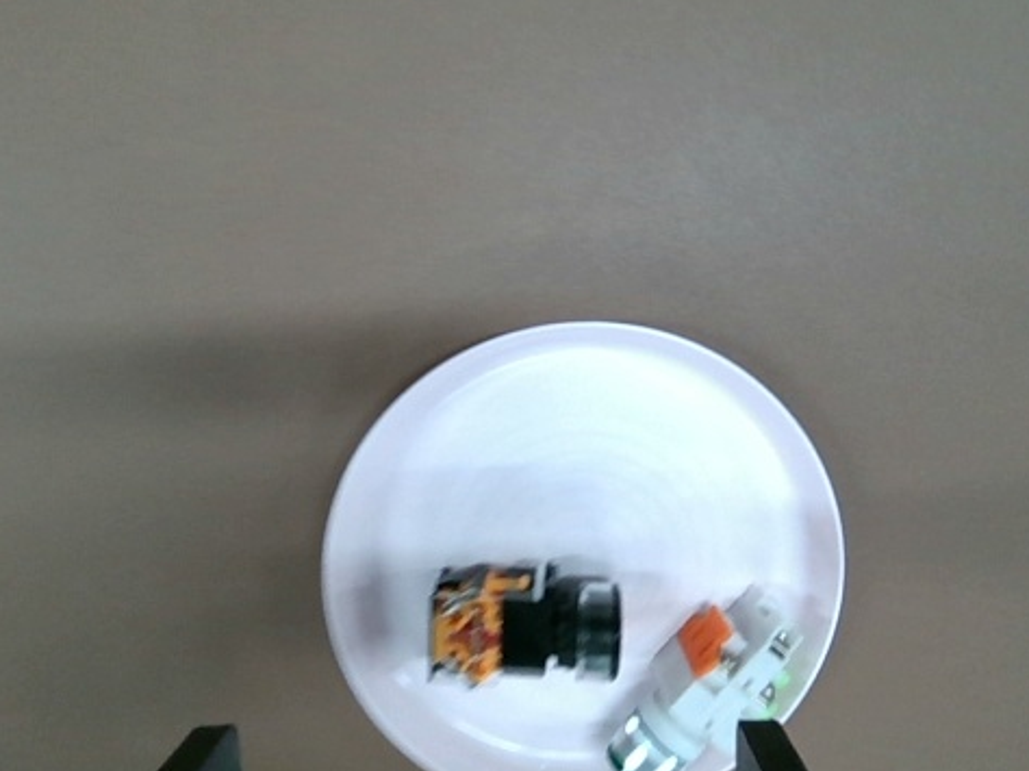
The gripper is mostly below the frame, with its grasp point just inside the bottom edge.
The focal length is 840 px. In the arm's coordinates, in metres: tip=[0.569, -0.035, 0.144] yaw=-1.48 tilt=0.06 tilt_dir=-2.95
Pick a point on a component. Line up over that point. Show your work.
Component: at (502, 617)
Going straight down, the gripper lands at: (507, 521)
Error right in the image ≈ -0.001 m
Error up in the image ≈ -0.026 m
Image right, in the arm's axes = (cos(yaw), sin(yaw)) = (cos(-1.48), sin(-1.48)) = (0.091, -0.996)
Image up, in the arm's axes = (-sin(yaw), cos(yaw)) = (0.996, 0.091)
Move = error right * image right + error up * image up = -0.001 * (0.091, -0.996) + (-0.026) * (0.996, 0.091) = (-0.026, -0.001) m
Goal = tip + move = (0.569, -0.035) + (-0.026, -0.001) = (0.543, -0.036) m
Distance to move = sqrt((-0.026)^2 + (-0.001)^2) = 0.026 m
Lined up to begin with (within 0.02 m)? 0.026 >= 0.02, so no
